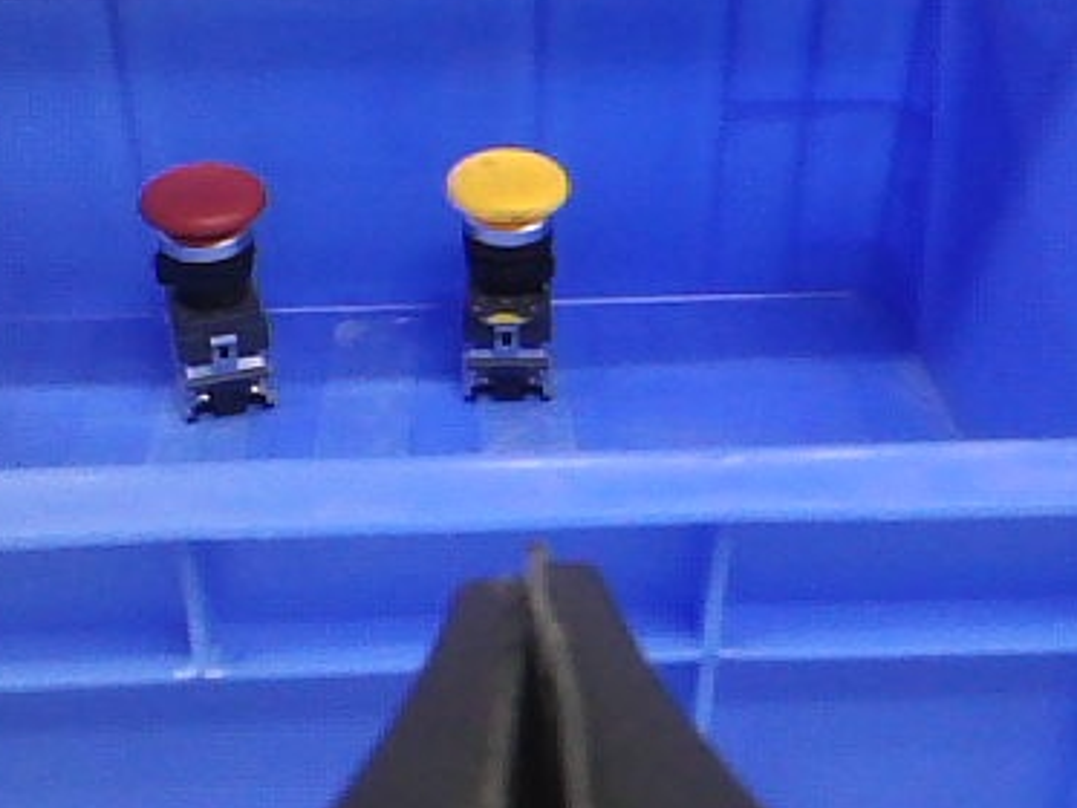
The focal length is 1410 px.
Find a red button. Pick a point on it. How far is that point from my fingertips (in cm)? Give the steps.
Where the fingertips would meet: at (531, 677), depth ≈ 11.7 cm
Red button: at (200, 206), depth ≈ 39.3 cm
Forward = object depth - fingertip depth = 39.3 - 11.7 = 27.6 cm
Right of the fingertips ≈ -9.0 cm
Down from the fingertips ≈ -5.6 cm
Total distance = √(forward² + right² + down²) = √(27.6² + (-9.0)² + (-5.6)²) = 29.6 cm
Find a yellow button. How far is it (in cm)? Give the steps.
Pixel: (506, 186)
Edges: (448, 189), (567, 189)
Span in pixels = 567 - 448 = 119 px
Actual span ≈ 3.4 cm
Distance = focal length · actual span / span in pixels = 1410 · 3.4 / 119 = 40.3 cm
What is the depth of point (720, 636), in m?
0.178
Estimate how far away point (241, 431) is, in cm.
41.1
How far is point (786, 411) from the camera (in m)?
0.420
